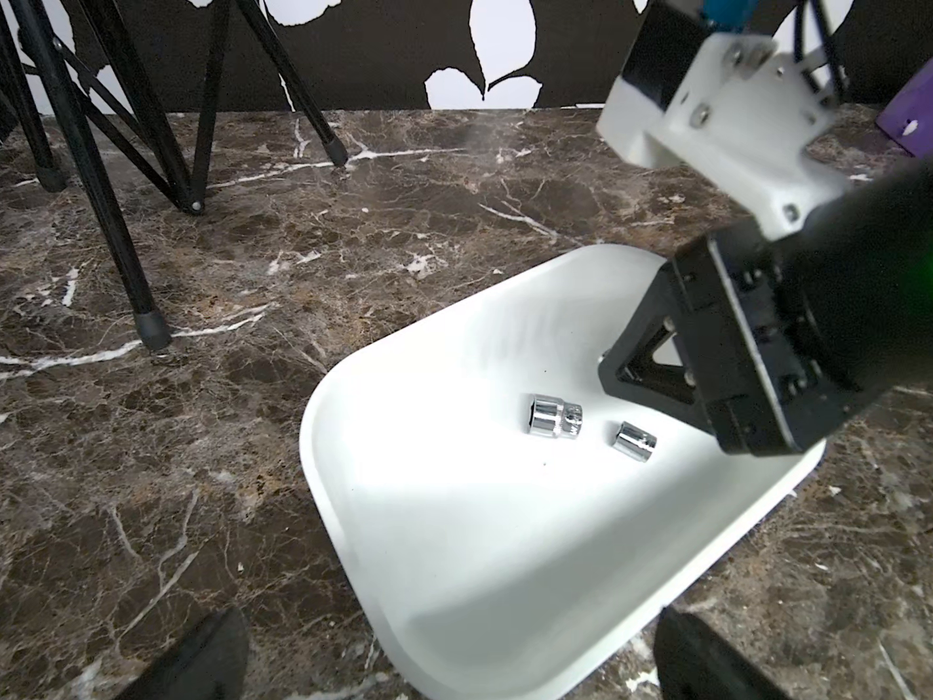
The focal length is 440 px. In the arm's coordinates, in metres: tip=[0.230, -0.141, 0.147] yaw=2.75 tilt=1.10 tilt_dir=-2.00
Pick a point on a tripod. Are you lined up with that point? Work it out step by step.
Tripod: pixel (181, 184)
Going straight down, the gripper lands at: (442, 668)
Offset right in the picture: about -0.211 m
Offset up in the picture: about 0.313 m
Picture right, in the arm's axes = (cos(yaw), sin(yaw)) = (cos(2.75), sin(2.75)) = (-0.924, 0.382)
Picture up, in the arm's axes = (-sin(yaw), cos(yaw)) = (-0.382, -0.924)
Move = offset right * picture right + offset up * picture up = -0.211 * (-0.924, 0.382) + 0.313 * (-0.382, -0.924) = (0.075, -0.370) m
Target = tip + move = (0.230, -0.141) + (0.075, -0.370) = (0.305, -0.511) m
Distance to move = sqrt(0.075^2 + (-0.370)^2) = 0.378 m
Lined up (within 0.02 m)? 0.378 >= 0.02, so no
